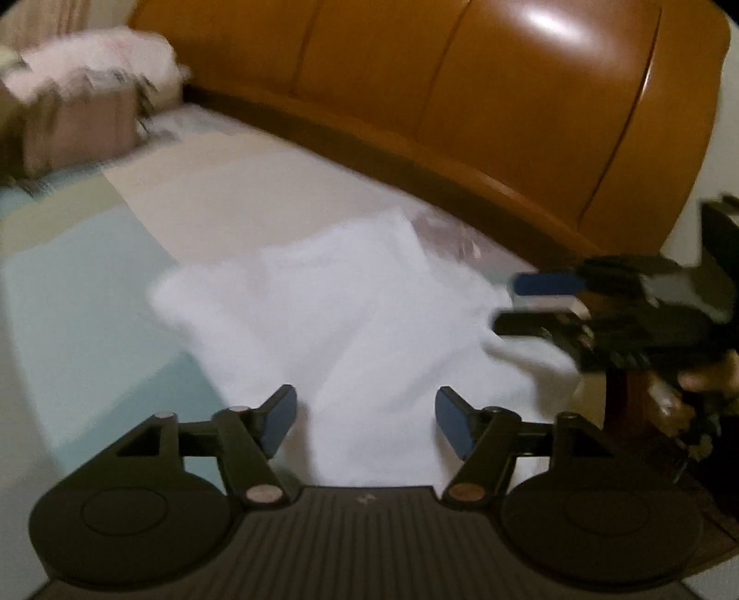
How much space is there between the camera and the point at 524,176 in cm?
37.5

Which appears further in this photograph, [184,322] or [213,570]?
[184,322]

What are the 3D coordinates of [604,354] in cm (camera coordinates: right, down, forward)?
(11.7, 2.2, 13.6)

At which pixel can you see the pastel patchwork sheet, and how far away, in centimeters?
[83, 286], 21.3 centimeters

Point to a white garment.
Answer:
(342, 318)

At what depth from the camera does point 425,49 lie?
0.372 m

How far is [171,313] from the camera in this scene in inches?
7.61

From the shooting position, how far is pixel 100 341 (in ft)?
0.611

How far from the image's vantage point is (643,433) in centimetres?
22.8

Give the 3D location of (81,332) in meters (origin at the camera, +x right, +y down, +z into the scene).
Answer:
(-0.207, 0.017, 0.186)

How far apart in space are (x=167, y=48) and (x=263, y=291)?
2.405 feet

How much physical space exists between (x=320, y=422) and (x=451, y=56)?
1.532ft

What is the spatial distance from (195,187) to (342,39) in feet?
1.113

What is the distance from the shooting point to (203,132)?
50.2 centimetres

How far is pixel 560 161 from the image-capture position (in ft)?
1.123

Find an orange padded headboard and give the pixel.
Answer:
(462, 93)

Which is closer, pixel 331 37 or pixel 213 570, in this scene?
pixel 213 570

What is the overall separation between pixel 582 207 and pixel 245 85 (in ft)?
2.129

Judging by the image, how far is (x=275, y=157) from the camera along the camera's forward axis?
472 mm

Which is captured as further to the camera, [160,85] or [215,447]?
[160,85]
